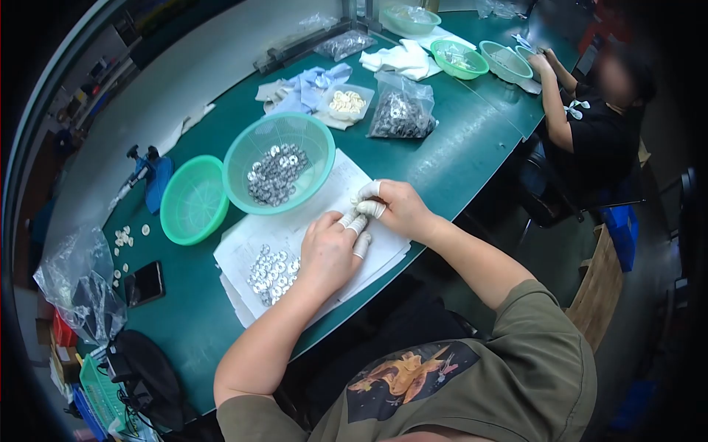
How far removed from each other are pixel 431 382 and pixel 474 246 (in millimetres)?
200

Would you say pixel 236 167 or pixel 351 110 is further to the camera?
pixel 351 110

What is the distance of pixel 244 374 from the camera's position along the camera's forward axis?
232 millimetres

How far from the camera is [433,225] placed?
29.8cm

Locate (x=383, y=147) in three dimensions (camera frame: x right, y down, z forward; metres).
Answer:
(0.063, -0.147, 0.405)

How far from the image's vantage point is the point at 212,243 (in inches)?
13.92

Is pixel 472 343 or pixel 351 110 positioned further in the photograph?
pixel 351 110

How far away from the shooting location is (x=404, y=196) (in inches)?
11.28

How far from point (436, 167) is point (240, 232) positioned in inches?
14.37

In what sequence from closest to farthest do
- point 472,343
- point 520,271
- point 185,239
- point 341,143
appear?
point 472,343, point 520,271, point 185,239, point 341,143

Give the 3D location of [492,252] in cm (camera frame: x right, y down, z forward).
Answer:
(21.8, 4.1, 29.4)

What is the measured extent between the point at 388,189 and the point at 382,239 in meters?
0.090

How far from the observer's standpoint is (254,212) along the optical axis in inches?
12.72

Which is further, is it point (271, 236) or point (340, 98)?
point (340, 98)

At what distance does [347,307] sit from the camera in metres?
0.324

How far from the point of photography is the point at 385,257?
339 millimetres

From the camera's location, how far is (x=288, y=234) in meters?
0.355

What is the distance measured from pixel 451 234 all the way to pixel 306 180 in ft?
0.815

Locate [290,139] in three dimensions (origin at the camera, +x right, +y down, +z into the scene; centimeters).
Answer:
(-10.9, -16.3, 39.6)

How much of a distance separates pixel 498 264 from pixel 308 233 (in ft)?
0.941

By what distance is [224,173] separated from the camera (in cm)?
32.7

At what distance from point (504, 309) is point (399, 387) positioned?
0.635ft

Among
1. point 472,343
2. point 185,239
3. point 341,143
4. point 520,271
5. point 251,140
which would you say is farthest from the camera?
point 341,143
